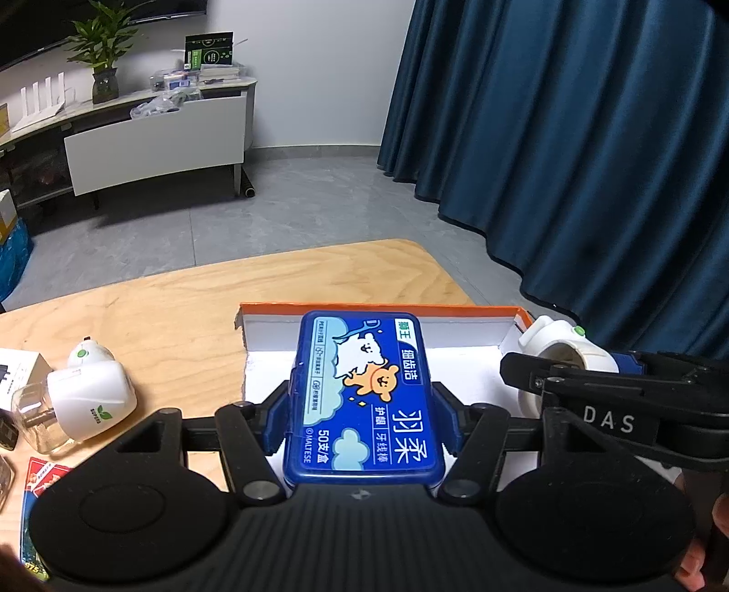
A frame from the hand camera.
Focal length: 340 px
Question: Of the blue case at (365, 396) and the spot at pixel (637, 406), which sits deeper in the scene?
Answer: blue case at (365, 396)

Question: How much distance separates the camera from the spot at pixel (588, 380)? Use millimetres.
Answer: 101

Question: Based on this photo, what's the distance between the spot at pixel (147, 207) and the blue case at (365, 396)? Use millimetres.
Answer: 1289

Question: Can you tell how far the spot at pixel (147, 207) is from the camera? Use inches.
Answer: 41.0

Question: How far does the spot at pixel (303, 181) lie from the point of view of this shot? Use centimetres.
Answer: 135.6

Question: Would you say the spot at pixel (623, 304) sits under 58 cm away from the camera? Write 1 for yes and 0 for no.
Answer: 0

